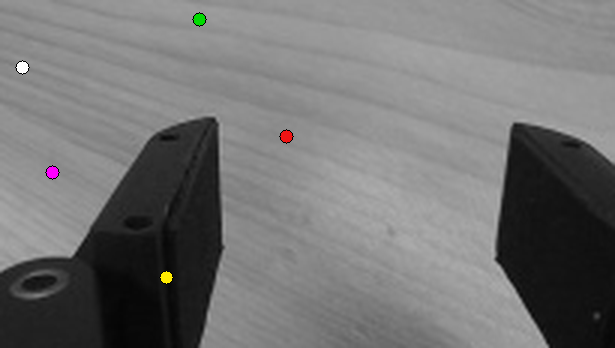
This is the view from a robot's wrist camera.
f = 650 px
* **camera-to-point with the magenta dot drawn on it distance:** 0.15 m
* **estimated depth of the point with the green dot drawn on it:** 0.17 m
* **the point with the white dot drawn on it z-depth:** 0.17 m
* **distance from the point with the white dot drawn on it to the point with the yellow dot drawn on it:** 0.12 m
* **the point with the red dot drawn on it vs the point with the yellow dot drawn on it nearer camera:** the point with the yellow dot drawn on it
